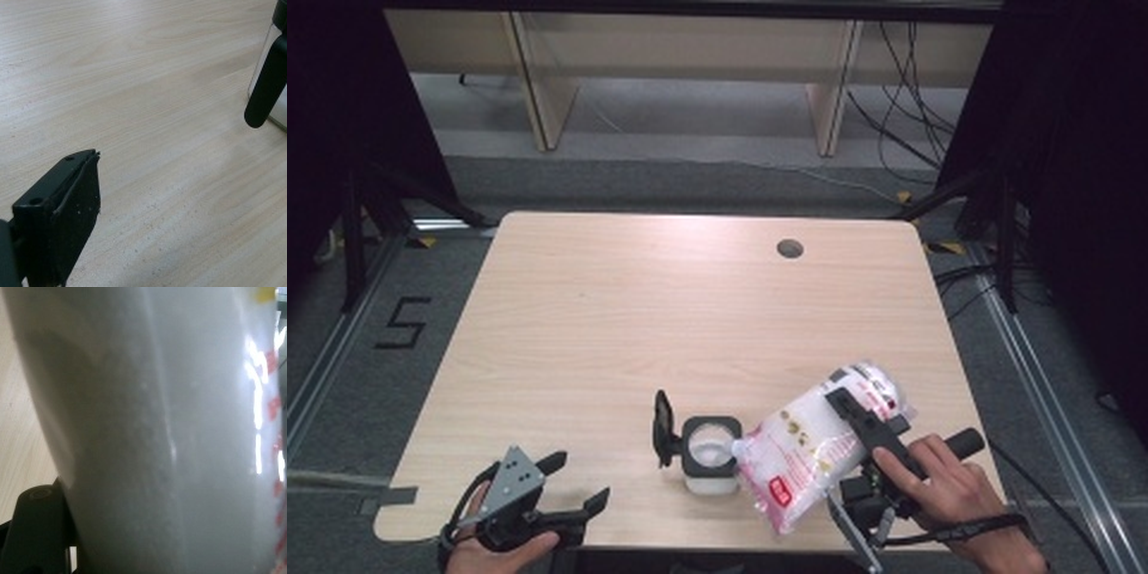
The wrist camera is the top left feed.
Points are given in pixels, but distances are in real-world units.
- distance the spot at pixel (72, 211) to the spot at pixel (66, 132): 5.1 inches
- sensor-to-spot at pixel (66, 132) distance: 7.8 inches
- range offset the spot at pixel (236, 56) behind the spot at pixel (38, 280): 8.0 inches
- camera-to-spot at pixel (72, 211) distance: 3.0 inches
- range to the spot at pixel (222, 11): 13.4 inches
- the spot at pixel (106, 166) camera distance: 7.0 inches
